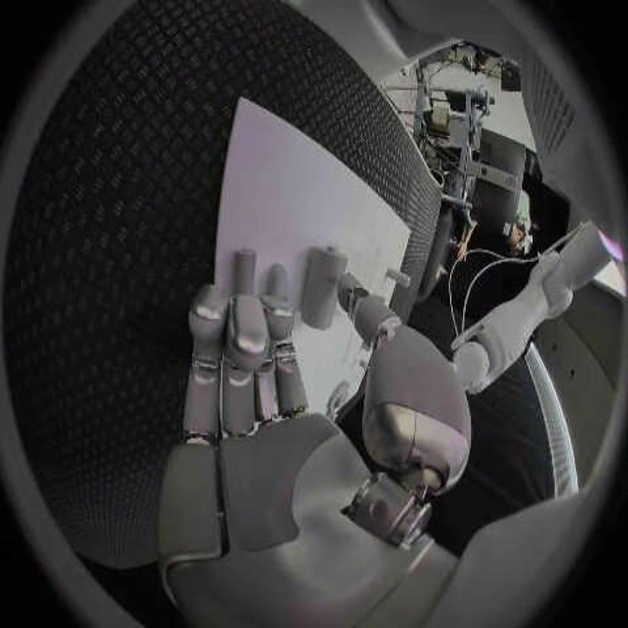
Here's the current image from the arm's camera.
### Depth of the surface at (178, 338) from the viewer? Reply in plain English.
From the viewpoint of this photo, the surface at (178, 338) is 11.1 centimetres away.

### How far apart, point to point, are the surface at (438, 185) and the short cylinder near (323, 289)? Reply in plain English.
The distance separating the surface at (438, 185) and the short cylinder near (323, 289) is roughly 58.1 centimetres.

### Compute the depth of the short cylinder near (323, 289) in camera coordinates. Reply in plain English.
Seen from the camera, the short cylinder near (323, 289) lies at a depth of 16.9 centimetres.

